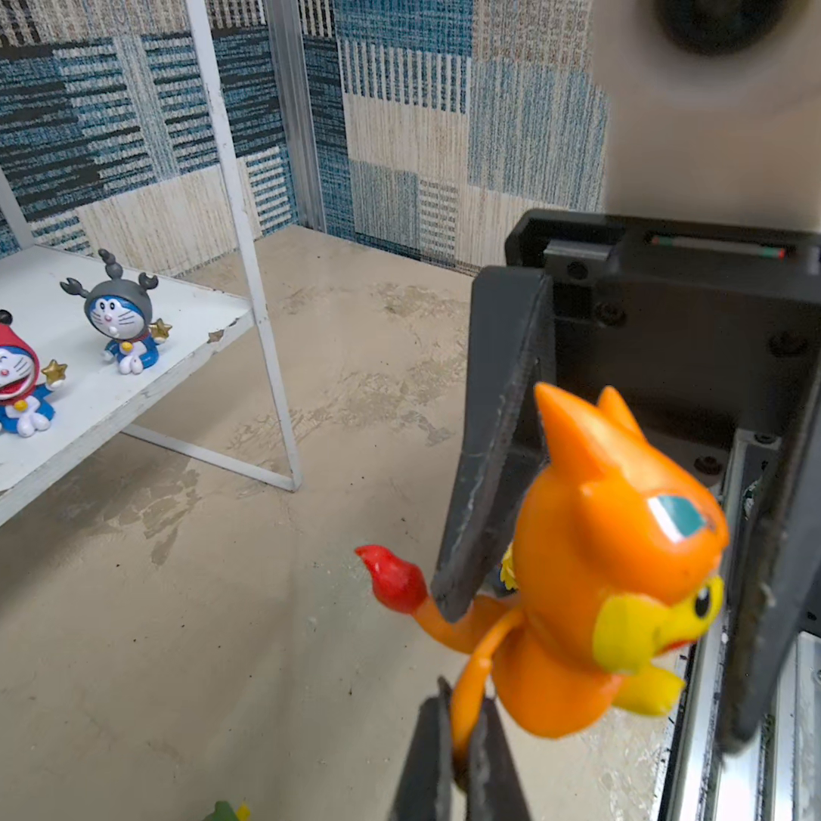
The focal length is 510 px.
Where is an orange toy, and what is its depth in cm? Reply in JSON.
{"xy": [610, 565], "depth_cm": 8.2}
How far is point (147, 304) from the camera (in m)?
0.266
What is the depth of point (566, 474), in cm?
8.7
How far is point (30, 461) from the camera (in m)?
0.227
